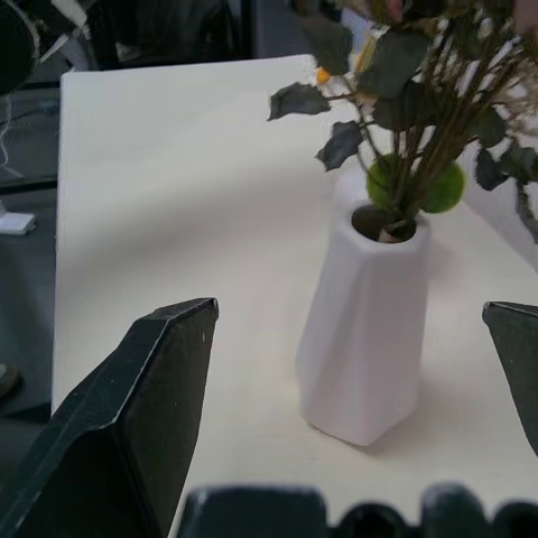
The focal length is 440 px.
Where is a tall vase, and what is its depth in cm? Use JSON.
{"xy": [360, 346], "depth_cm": 22.3}
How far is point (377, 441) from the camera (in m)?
0.282
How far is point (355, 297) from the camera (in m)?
0.207
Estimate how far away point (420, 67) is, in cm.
16.1
